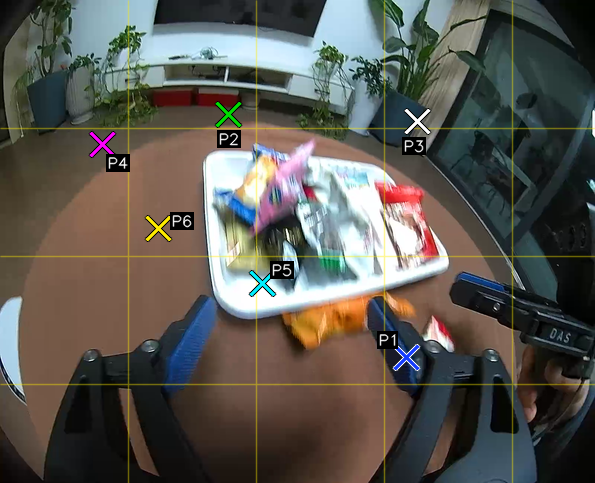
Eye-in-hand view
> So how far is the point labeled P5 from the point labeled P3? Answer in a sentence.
Between the point labeled P5 and the point labeled P3, the distance is 239.4cm.
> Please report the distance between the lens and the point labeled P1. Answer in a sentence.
The point labeled P1 is at a depth of 6.7cm.
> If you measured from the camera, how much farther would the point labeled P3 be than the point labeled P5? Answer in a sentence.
Relative to the point labeled P5, the point labeled P3 is further back by 163.1cm.
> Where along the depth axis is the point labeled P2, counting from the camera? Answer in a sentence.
In this image, the depth of the point labeled P2 is roughly 155.9cm.
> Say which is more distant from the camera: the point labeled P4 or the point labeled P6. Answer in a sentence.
Given the point labeled P4 and the point labeled P6, the farther one from the lens is the point labeled P4.
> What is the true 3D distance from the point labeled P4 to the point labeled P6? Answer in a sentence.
Measured point to point, the point labeled P4 and the point labeled P6 are 145.8cm apart.
